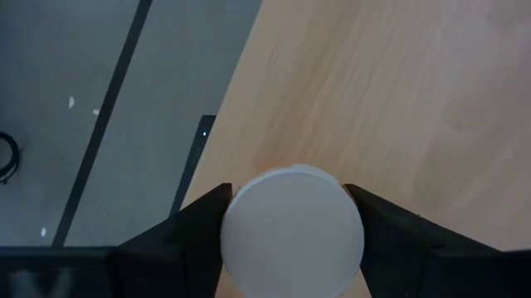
**Question:** Work out how far the gripper fingertips are from the white-capped orange pill bottle. Answer in millimetres. Leave out the unit.
**Answer:** 28

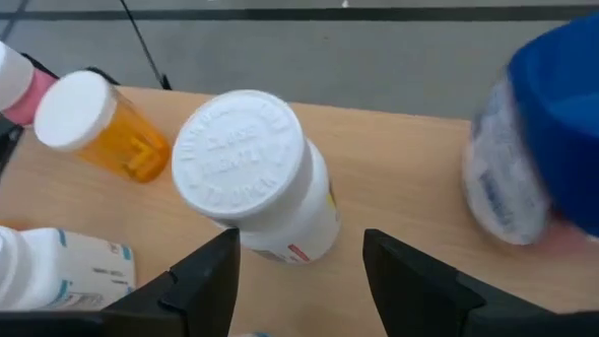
**Question:** Work out how far the gripper fingertips are from the white bottle @ <257, 183>. Answer in millimetres. Leave out the unit.
**Answer:** 27

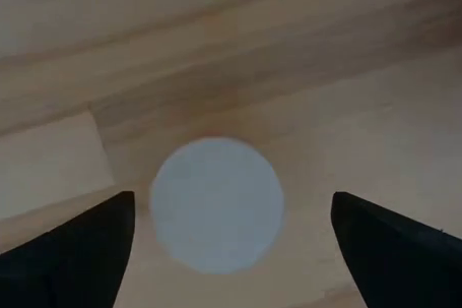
**Question:** Work out how far the gripper fingertips are from the round white cap. Answer in millimetres. Leave out the unit.
**Answer:** 7

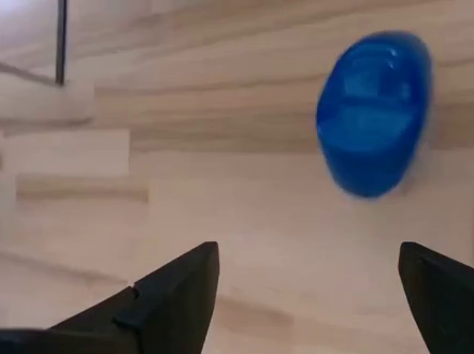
**Question:** Work out how far the gripper fingertips are from the blue bottle. Answer in millimetres. Leave out the unit.
**Answer:** 57

